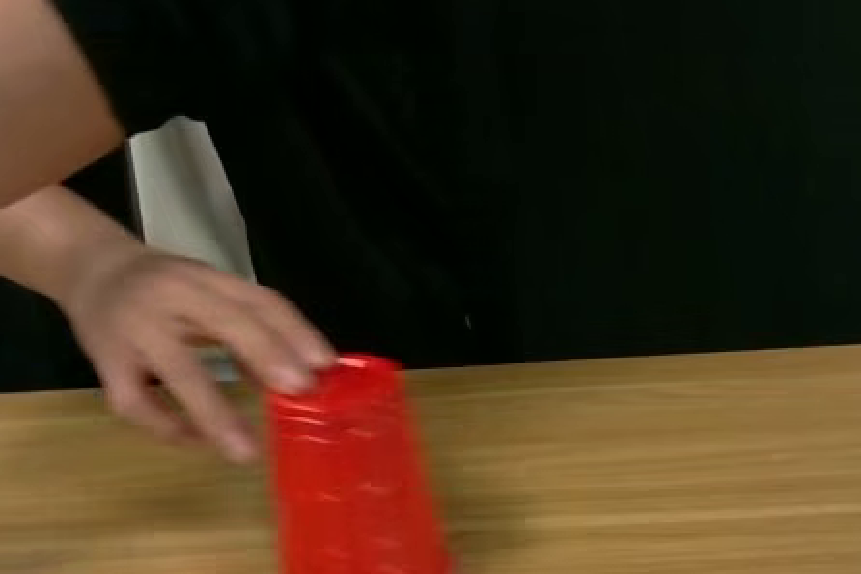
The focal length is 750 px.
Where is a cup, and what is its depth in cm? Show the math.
Location: (361, 547)
Edge pixels: (276, 502), (428, 492)
Size in pixels = √((428 − 276)² + (502 − 492)²) = 152 px
True size ≈ 7.2 cm
Depth = focal length × true size / size in pixels = 750 × 7.2 / 152 = 35.5 cm
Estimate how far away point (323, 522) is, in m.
0.34
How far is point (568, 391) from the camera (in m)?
0.58
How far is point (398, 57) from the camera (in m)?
0.59
